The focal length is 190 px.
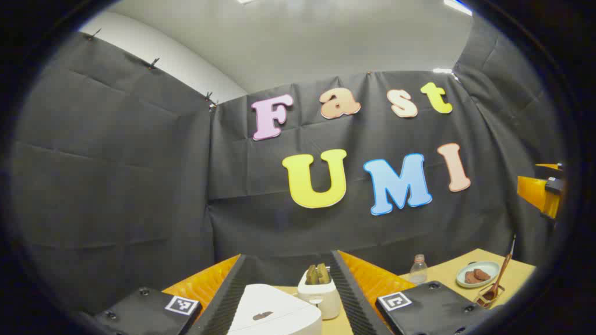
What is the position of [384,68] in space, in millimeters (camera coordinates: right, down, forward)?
(1441, -1846, 2410)

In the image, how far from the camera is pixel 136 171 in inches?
26.58

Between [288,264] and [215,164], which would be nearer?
[288,264]

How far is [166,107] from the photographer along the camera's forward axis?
37.12 inches

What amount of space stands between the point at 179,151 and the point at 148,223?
0.546 m

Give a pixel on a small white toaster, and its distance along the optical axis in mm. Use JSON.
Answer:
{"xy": [320, 296], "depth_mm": 441}

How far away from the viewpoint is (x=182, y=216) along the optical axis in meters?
0.891

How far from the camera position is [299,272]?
865mm

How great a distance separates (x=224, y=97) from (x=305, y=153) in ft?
7.417

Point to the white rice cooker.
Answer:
[272,325]

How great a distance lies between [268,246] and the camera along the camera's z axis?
0.946m

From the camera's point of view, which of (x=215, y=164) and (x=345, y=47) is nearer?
(x=215, y=164)

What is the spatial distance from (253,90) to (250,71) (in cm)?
57.0

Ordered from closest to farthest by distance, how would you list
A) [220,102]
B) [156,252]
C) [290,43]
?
[156,252] → [220,102] → [290,43]

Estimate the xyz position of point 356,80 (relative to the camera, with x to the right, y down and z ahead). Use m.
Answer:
(0.417, -0.686, 1.120)

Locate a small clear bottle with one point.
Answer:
(419, 268)

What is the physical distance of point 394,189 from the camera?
0.864 meters

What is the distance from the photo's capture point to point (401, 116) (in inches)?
38.08

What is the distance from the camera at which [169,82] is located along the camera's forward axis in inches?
38.12

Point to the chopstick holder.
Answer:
(489, 295)

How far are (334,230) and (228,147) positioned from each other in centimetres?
93.4
